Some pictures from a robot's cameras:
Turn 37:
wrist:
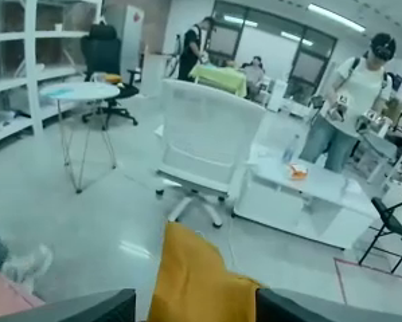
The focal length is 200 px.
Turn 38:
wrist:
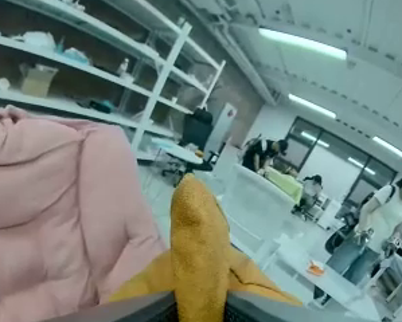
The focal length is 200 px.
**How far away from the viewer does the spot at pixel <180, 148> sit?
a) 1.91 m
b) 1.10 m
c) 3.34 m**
a

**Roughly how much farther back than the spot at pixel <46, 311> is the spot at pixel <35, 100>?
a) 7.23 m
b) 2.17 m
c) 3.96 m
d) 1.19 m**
d

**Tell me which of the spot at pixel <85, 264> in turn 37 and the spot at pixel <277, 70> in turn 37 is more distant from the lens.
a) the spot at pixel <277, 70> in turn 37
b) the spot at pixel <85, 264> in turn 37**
a

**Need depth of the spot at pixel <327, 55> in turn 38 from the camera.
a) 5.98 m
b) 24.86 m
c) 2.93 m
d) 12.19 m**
c

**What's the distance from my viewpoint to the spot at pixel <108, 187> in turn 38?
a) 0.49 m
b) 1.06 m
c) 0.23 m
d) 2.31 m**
a

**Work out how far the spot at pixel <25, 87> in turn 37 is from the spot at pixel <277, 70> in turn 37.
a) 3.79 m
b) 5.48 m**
b

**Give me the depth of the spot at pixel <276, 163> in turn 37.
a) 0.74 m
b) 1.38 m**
b

